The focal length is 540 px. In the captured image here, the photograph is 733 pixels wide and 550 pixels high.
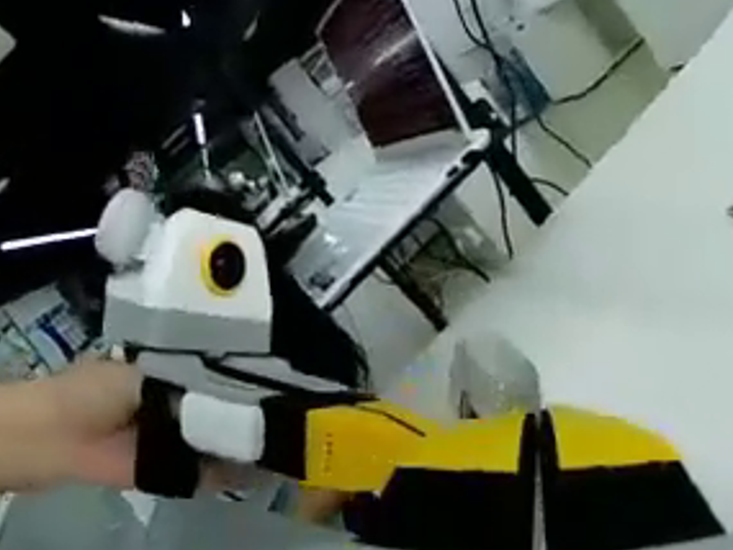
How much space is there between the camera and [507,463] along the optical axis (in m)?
0.087

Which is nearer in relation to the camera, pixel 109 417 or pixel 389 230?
pixel 109 417

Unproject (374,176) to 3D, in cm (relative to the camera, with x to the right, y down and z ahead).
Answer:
(1.0, -14.4, 78.7)

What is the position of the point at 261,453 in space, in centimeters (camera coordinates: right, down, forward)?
(-3.9, 6.1, 17.9)

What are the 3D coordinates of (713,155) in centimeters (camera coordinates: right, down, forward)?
(33.4, -11.0, 43.7)

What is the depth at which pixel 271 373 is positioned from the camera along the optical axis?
0.251 meters

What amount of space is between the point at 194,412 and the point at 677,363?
0.281 meters

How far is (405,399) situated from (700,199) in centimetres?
34.1

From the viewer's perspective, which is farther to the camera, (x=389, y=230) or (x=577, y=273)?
(x=389, y=230)

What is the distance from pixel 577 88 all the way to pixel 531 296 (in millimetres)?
3496

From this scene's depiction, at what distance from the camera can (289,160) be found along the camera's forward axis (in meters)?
1.590

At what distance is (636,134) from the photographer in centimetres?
60.9

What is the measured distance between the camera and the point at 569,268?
495 millimetres

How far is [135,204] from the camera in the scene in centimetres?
24.1

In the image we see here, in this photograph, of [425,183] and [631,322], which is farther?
[425,183]

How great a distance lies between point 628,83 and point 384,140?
2892 millimetres

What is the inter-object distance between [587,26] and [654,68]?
0.662 m

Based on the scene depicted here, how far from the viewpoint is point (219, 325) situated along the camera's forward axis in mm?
245

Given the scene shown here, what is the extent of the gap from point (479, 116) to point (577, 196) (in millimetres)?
154

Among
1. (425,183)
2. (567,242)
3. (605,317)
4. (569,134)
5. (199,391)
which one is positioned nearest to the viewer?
(199,391)

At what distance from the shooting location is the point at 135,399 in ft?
0.725

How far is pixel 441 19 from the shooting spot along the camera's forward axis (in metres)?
4.005

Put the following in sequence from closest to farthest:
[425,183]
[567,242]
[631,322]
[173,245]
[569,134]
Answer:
[173,245] → [631,322] → [567,242] → [425,183] → [569,134]
